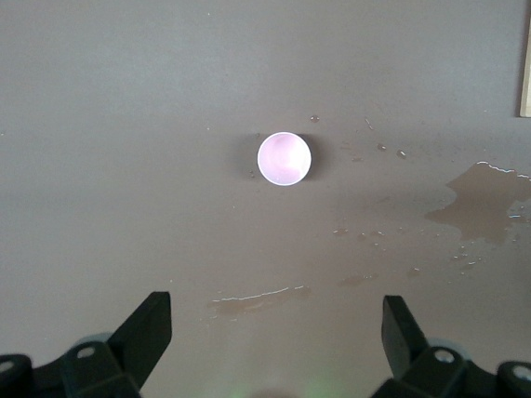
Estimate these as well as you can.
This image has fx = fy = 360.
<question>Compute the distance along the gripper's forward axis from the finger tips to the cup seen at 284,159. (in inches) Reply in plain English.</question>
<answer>The approach depth from the fingertips to the cup seen at 284,159 is about 15.0in.</answer>
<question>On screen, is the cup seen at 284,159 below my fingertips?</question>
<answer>No.</answer>
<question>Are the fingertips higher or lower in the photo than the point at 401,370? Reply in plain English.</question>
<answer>The fingertips are higher in the photo.</answer>
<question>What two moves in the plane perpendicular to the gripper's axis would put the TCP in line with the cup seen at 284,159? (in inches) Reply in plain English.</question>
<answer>To center the cup seen at 284,159 on the tool axis, the gripper moves 0.6in left and 2.3in up.</answer>
